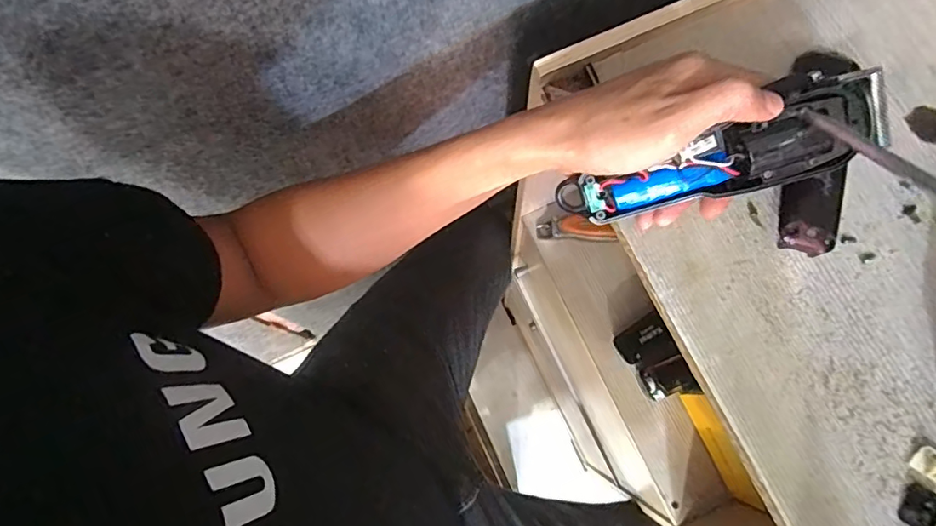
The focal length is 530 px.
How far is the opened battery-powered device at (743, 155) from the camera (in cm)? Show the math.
Edges: (555, 202), (886, 98)
Physical span ≈ 20.2 cm
Span in pixels = √((886 - 555)² + (202 - 98)²) = 347 px
Depth = focal length · physical span / span in pixels = 530 · 20.2 / 347 = 30.9 cm
